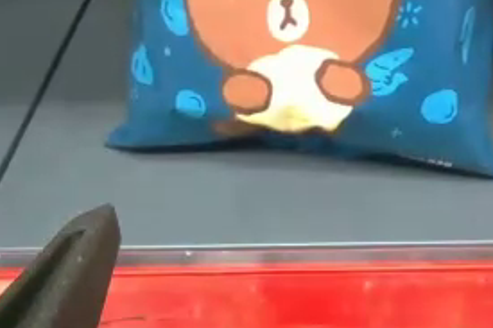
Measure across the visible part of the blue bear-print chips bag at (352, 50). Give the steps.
Real size: about 16.5 cm
Edges: (133, 50), (492, 50)
Size in pixels = 492 - 133 = 359 px
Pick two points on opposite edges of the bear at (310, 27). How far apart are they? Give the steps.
Real size: about 8.5 cm
Edges: (192, 27), (391, 27)
Size in pixels = 391 - 192 = 199 px
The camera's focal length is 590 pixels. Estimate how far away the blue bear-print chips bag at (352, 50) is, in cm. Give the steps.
Distance = focal length * real size / size in pixels = 590 * 16.5 / 359 = 27.1 cm
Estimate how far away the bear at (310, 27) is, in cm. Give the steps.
Distance = focal length * real size / size in pixels = 590 * 8.5 / 199 = 25.2 cm
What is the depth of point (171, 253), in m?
0.267
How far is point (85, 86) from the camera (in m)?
0.345
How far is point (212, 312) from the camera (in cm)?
27.9
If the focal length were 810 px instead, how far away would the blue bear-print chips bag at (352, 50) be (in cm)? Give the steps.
Distance = focal length * real size / size in pixels = 810 * 16.5 / 359 = 37.2 cm
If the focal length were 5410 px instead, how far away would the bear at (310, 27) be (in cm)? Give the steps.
Distance = focal length * real size / size in pixels = 5410 * 8.5 / 199 = 231.1 cm
